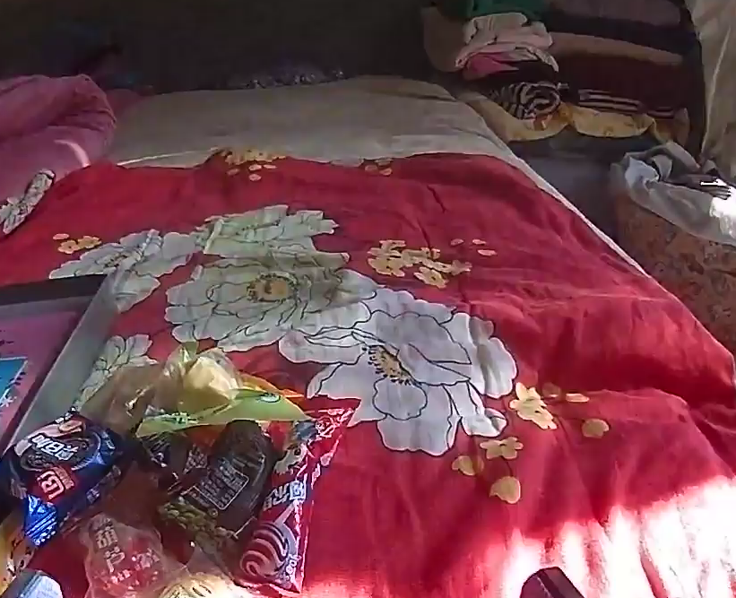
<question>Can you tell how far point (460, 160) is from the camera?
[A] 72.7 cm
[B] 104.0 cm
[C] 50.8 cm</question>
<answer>[A]</answer>
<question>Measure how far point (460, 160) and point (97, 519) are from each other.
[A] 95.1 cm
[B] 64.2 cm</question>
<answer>[B]</answer>
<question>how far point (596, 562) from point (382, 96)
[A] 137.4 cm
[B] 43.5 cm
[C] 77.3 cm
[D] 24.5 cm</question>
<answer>[A]</answer>
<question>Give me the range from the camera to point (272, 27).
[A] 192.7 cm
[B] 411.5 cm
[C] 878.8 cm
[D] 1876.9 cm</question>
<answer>[A]</answer>
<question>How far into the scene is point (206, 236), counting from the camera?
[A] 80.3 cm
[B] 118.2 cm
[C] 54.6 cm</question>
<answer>[C]</answer>
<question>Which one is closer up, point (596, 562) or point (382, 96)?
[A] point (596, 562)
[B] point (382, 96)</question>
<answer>[A]</answer>
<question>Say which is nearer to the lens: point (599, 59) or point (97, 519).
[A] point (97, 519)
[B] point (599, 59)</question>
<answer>[A]</answer>
